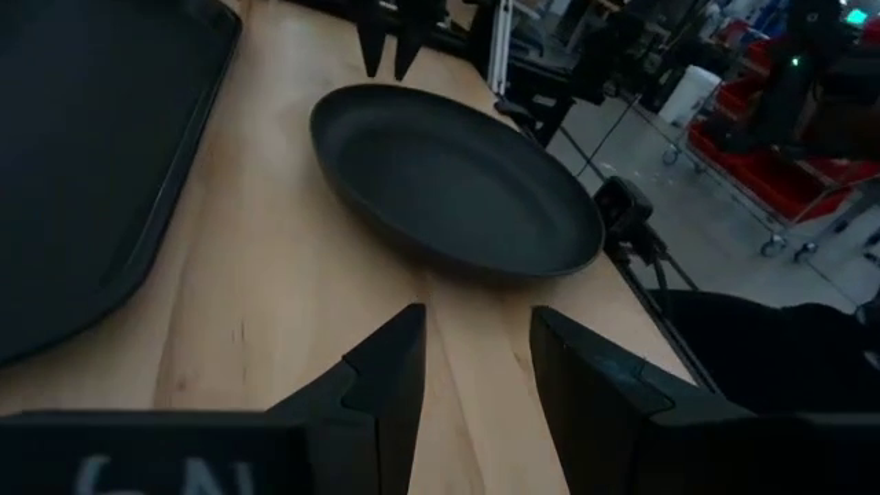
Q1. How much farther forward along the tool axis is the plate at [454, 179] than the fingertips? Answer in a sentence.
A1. Counting only the direction the gripper points, the plate at [454, 179] is ahead of the jaw tips by 11.9 inches.

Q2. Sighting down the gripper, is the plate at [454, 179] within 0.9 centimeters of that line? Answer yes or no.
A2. no

